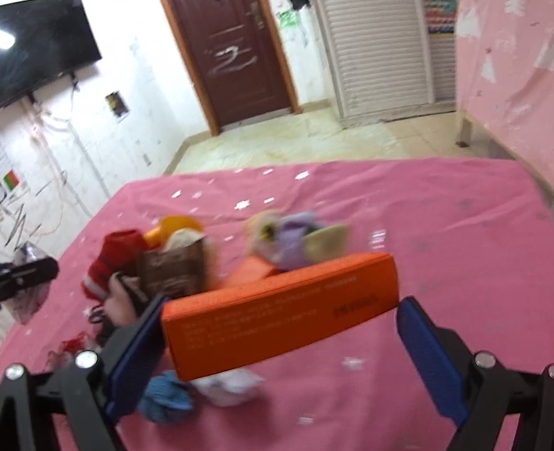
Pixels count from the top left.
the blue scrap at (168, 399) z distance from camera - 13.4cm.
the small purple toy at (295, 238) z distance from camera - 19.9cm.
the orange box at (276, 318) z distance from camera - 9.3cm.
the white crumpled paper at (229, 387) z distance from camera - 13.4cm.
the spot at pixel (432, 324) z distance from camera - 8.6cm.
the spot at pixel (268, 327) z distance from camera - 9.2cm.
